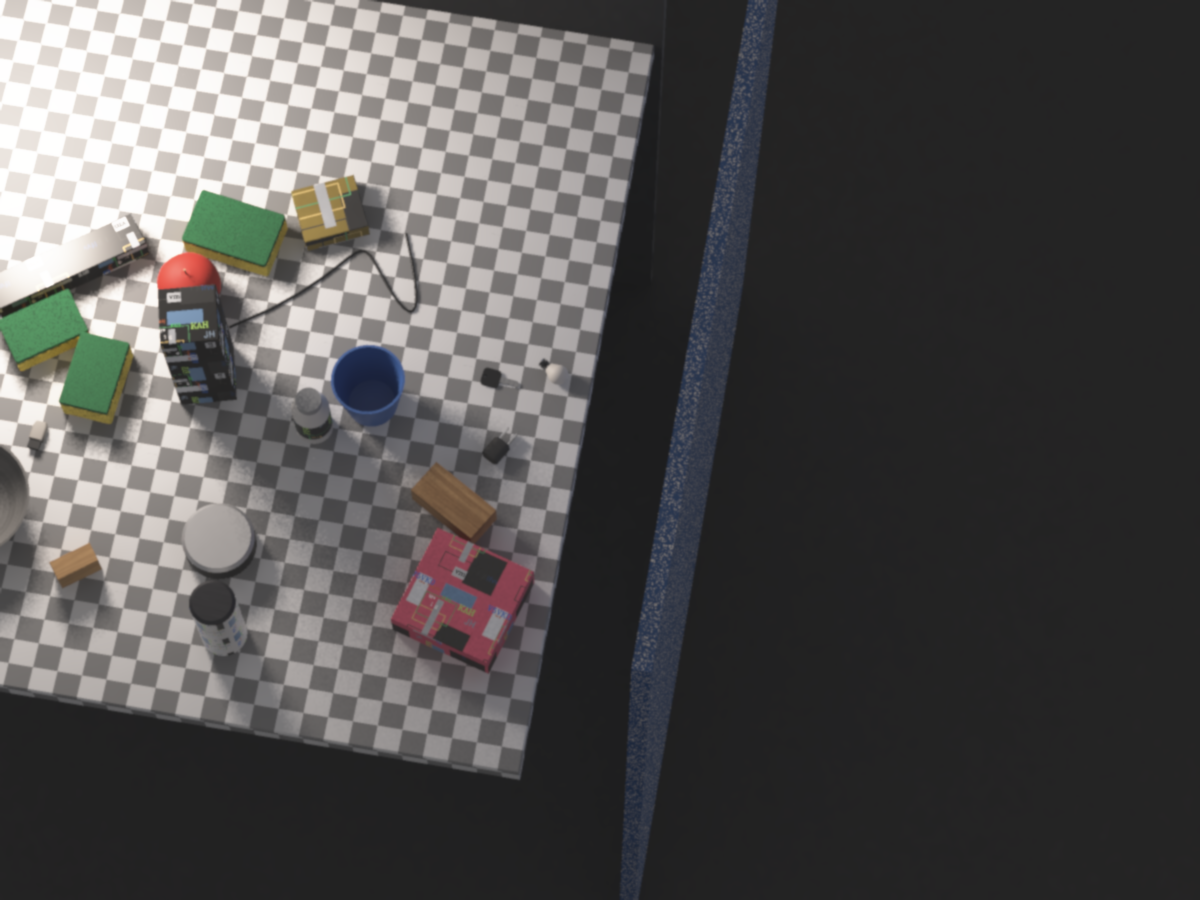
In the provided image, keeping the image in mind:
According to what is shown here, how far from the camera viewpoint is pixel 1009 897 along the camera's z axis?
434.0cm

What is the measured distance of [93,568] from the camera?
3.661 meters

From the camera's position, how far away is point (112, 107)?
3.877m

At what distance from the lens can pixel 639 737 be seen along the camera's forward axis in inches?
130.18

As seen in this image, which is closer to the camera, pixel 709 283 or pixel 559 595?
pixel 709 283

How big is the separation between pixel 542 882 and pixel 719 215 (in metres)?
1.415

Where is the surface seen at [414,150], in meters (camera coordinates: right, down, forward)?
(-0.228, -0.368, 3.859)

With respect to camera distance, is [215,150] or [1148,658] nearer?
[215,150]

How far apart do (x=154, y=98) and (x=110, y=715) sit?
98.2cm

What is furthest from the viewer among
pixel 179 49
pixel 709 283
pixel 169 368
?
pixel 179 49

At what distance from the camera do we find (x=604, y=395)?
15.045 ft

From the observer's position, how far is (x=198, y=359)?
3.615 meters

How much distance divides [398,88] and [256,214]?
252 millimetres

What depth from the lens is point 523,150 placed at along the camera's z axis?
386.0 centimetres

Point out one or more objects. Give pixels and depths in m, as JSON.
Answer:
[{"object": "block", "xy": [75, 565], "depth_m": 3.643}, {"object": "sponge", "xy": [43, 329], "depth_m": 3.744}]

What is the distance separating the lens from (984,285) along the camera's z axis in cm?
464.6

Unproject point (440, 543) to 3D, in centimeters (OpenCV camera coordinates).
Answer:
(-18.5, 10.8, 364.2)

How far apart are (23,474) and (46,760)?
2.770 ft
